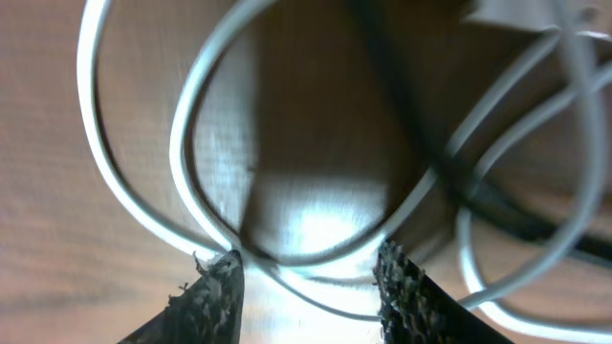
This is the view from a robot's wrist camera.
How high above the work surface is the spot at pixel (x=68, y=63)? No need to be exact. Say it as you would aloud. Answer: Zero millimetres.
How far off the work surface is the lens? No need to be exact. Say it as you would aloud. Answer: Seventy-five millimetres.
